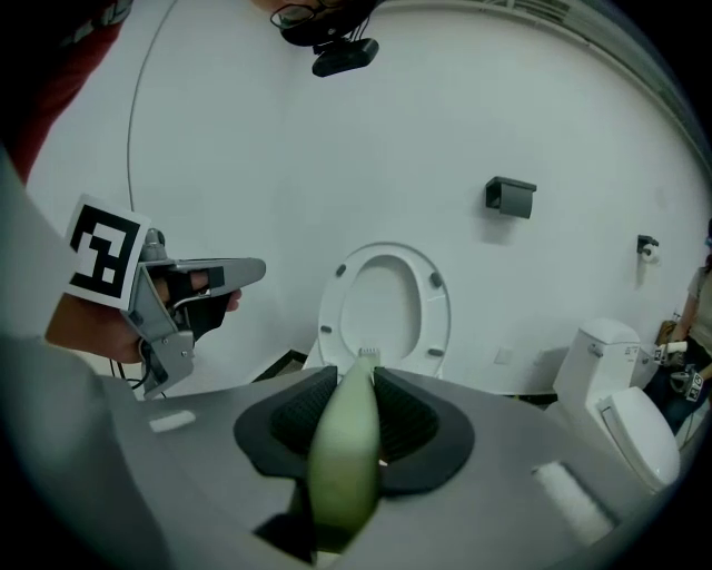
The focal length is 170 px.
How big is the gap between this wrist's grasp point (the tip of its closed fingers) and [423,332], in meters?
0.341

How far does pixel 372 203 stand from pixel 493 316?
72.7 centimetres

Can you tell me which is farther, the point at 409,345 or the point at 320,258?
the point at 320,258

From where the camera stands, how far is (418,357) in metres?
0.398

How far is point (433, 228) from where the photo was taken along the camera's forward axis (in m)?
0.626

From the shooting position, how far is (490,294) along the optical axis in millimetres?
592

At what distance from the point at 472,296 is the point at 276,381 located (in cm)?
76.2

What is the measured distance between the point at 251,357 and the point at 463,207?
4.099 ft

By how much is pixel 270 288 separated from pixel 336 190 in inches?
25.03

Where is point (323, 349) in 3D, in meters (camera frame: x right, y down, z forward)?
(-0.101, 0.201, 0.500)

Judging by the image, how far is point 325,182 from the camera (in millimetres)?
742

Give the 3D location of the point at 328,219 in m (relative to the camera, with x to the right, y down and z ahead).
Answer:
(-0.131, -0.313, 0.780)

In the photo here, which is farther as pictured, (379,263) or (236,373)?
(236,373)

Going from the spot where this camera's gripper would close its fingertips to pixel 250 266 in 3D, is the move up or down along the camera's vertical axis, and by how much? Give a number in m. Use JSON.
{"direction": "up", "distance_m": 0.073}

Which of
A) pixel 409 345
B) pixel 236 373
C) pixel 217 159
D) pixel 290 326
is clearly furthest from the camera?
pixel 290 326

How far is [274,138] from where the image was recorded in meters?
0.704

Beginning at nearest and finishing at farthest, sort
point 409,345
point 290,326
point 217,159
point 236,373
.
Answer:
point 409,345, point 217,159, point 236,373, point 290,326

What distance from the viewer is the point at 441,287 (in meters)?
0.383

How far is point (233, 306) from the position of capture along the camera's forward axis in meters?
0.185

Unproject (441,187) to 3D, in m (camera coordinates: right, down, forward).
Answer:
(0.341, -0.387, 0.576)

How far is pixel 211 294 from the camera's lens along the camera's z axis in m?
0.128

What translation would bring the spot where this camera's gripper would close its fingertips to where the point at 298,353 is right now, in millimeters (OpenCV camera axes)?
(-381, 418, 960)

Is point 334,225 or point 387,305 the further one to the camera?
point 334,225

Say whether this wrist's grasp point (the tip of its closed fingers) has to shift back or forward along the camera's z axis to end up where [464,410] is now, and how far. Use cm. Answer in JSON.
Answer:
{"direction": "back", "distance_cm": 5.6}

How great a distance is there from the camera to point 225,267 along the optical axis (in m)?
0.142

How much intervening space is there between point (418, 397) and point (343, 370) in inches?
18.60

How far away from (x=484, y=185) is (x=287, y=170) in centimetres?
96.6
